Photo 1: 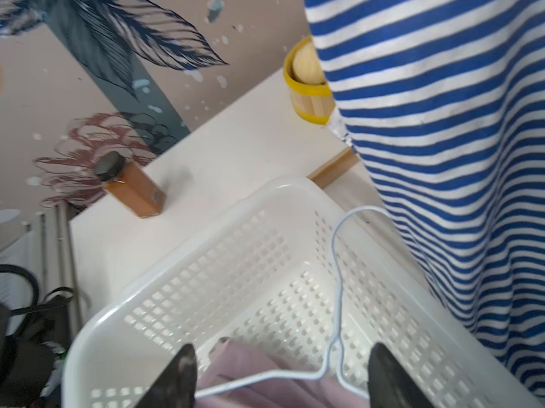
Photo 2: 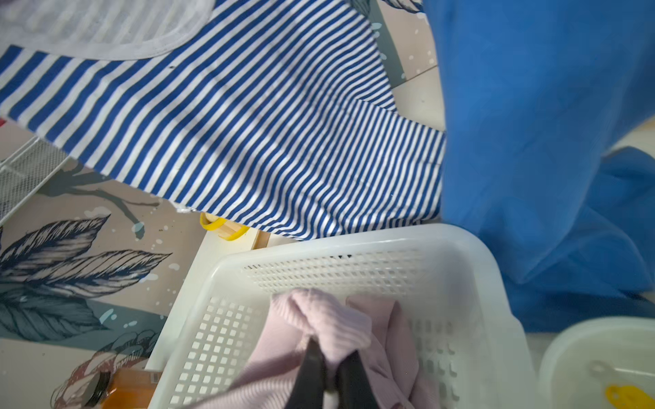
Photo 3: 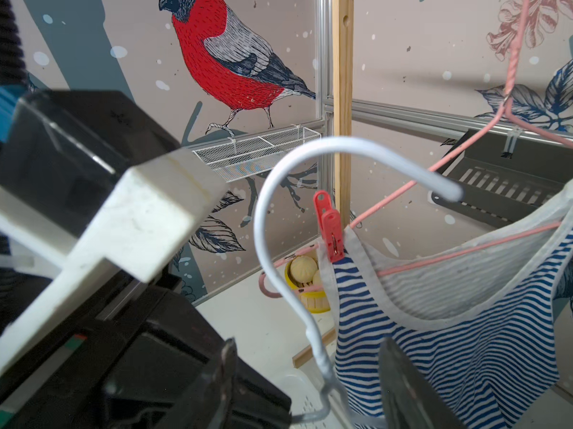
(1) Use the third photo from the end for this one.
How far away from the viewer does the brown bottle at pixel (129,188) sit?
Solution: 43.5 cm
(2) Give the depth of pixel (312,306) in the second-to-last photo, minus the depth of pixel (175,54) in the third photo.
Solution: -40.9 cm
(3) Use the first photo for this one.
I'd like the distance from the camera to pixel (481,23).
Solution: 9.4 cm
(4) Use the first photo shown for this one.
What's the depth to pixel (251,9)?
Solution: 57.7 cm
